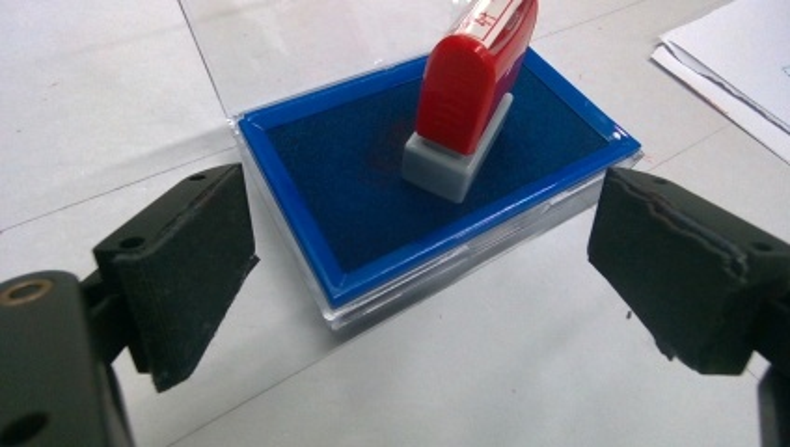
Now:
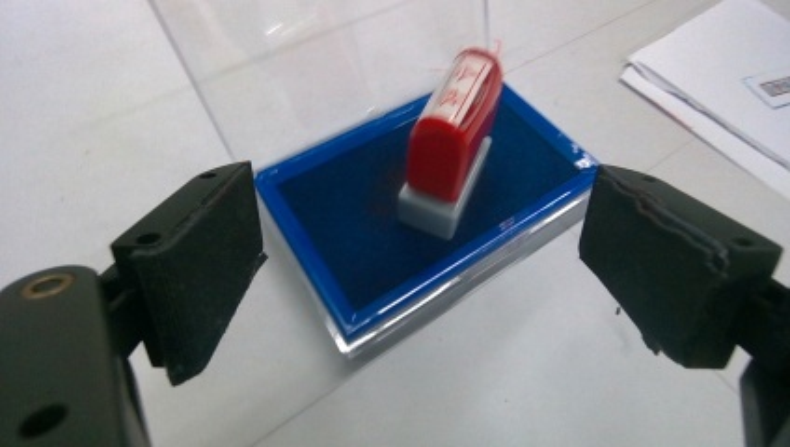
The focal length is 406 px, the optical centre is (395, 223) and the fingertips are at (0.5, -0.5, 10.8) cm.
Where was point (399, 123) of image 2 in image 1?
[409, 78]
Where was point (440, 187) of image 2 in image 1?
[456, 134]
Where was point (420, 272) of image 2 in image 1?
[422, 237]
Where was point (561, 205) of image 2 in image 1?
[585, 179]
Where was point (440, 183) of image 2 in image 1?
[457, 129]
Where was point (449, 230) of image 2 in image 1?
[461, 190]
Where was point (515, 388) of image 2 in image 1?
[523, 377]
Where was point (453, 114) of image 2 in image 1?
[482, 36]
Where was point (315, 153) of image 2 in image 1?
[312, 99]
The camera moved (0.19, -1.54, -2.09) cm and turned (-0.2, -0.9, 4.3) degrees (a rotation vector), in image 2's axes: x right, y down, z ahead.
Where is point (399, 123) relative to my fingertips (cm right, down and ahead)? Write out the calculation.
Match in image 1: (409, 78)
Lens distortion: small
Without the rotation = (409, 78) rotated by (0.2, 0.9, -4.3) degrees = (404, 75)
Shift in y = 75 - 123 = -48 px
Pixels from centre = 75 - 223 = -148 px
Depth = (focal length * move down - pixels from centre * move ahead) / shift = (406 * (-1.54) - (-148) * (-2.09)) / (-48) = (-625.24 - 309.32) / (-48) = -934.56 / (-48) = 19.5 cm
Right of the camera = (x - centre x) * depth / focal length = (399 - 395) * 19.5 / 406 = 0.2 cm
Down from the camera = (y - centre y) * depth / focal length = (123 - 223) * 19.5 / 406 = -4.8 cm
Offset = (right, down, depth) - fingertips = (0.2, -4.8, 19.5) - (0.5, -0.5, 10.8) = (-0.3, -4.3, 8.7) cm
Between the fingers? no
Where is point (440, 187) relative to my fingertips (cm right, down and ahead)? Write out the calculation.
Match in image 1: (456, 134)
Lens distortion: small
Without the rotation = (456, 134) rotated by (0.2, 0.9, -4.3) degrees = (456, 128)
Shift in y = 128 - 187 = -59 px
Pixels from centre = 128 - 223 = -95 px
Depth = (focal length * move down - pixels from centre * move ahead) / shift = (406 * (-1.54) - (-95) * (-2.09)) / (-59) = (-625.24 - 198.55) / (-59) = -823.79 / (-59) = 14.0 cm
Right of the camera = (x - centre x) * depth / focal length = (440 - 395) * 14.0 / 406 = 1.6 cm
Down from the camera = (y - centre y) * depth / focal length = (187 - 223) * 14.0 / 406 = -1.2 cm
Offset = (right, down, depth) - fingertips = (1.6, -1.2, 14.0) - (0.5, -0.5, 10.8) = (1.1, -0.7, 3.2) cm
Between the fingers? no
